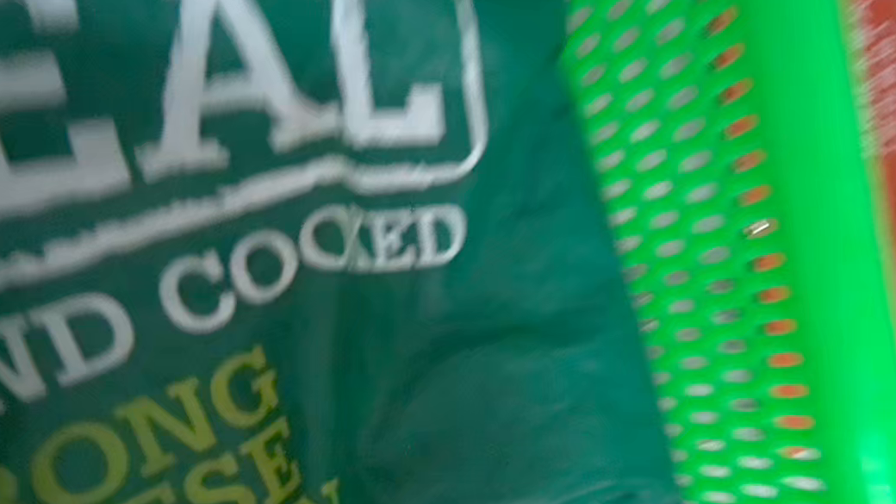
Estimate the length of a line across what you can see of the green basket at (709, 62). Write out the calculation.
Actual size ≈ 5.5 cm
Edge pixels: (644, 335), (892, 289)
Size in pixels = √((892 - 644)² + (335 - 289)²) = 252 px
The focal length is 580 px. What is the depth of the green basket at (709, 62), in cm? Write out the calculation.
Distance = focal length · actual size / size in pixels = 580 · 5.5 / 252 = 12.7 cm
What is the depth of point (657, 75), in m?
0.131
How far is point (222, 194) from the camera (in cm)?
10.2
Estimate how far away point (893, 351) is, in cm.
12.1
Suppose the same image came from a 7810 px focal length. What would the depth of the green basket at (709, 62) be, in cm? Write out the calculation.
Distance = focal length · actual size / size in pixels = 7810 · 5.5 / 252 = 170.5 cm
